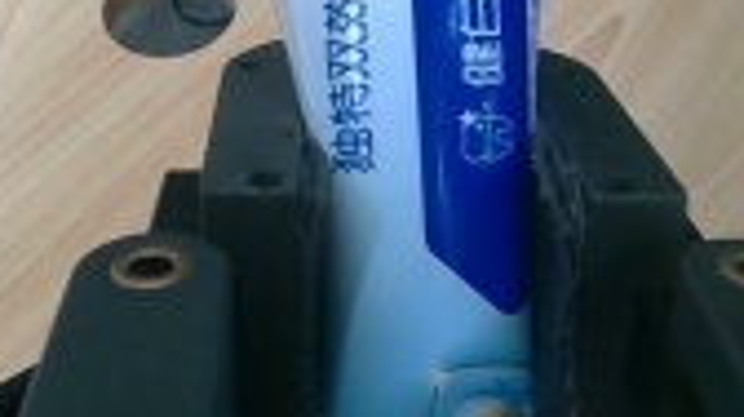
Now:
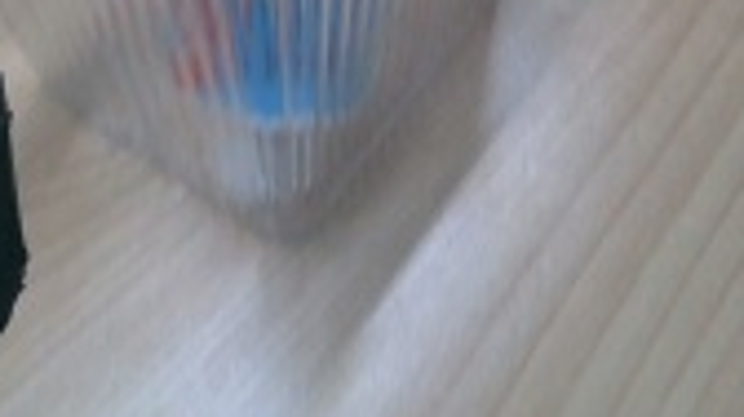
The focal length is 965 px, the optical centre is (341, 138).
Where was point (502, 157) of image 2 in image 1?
out of view
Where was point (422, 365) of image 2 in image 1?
out of view
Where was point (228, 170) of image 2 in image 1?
out of view
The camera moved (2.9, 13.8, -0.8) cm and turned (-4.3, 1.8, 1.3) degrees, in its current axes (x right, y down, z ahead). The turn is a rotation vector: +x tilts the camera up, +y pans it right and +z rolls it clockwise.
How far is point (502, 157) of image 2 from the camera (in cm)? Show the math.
Match in image 1: out of view, so can't triangulate
Depth by eye ≈ 23.0 cm
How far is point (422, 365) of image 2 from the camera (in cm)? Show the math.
Match in image 1: out of view, so can't triangulate
Depth by eye ≈ 20.4 cm
